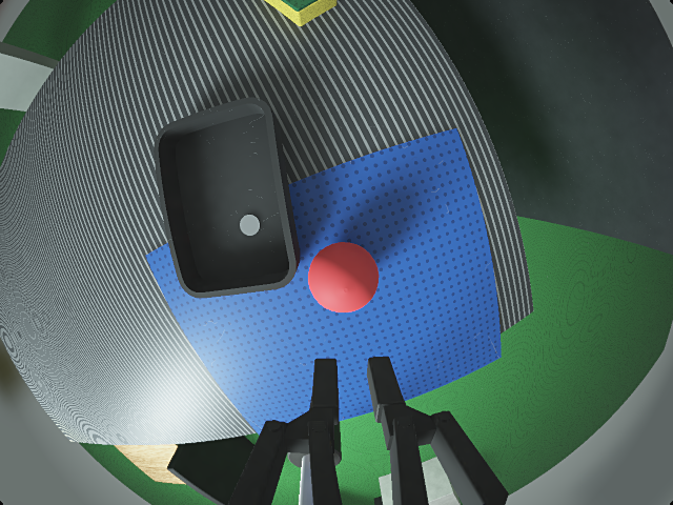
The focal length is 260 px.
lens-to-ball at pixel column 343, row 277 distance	21.2 cm
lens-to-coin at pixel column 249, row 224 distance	25.9 cm
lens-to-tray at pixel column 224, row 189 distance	25.2 cm
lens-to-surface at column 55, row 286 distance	27.6 cm
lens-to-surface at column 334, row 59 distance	22.7 cm
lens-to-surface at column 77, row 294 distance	28.0 cm
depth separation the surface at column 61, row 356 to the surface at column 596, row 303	89.1 cm
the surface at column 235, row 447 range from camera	117.5 cm
